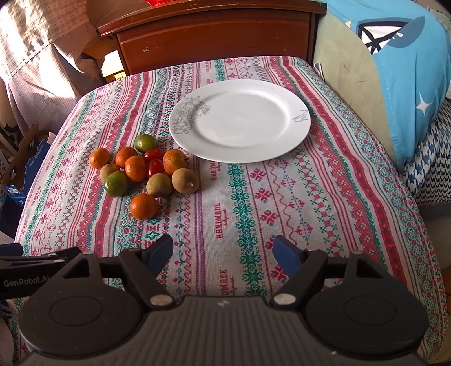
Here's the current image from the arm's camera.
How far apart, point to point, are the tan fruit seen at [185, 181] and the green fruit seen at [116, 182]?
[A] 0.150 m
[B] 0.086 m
[B]
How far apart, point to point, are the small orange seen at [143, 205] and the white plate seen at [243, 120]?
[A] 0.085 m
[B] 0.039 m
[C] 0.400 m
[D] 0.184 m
[D]
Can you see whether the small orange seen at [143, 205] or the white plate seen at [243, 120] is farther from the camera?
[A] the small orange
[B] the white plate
[B]
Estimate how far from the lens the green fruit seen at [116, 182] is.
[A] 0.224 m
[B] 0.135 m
[A]
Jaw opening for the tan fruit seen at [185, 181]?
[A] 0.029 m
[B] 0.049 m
[A]
